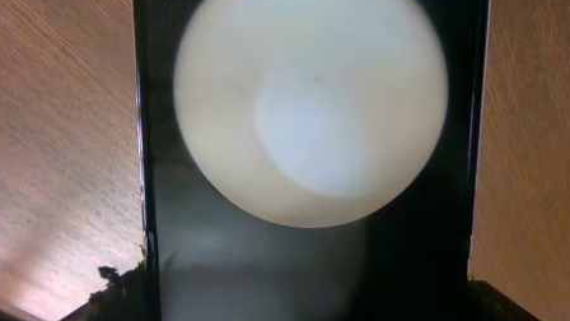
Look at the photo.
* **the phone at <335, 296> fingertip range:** 0.7cm.
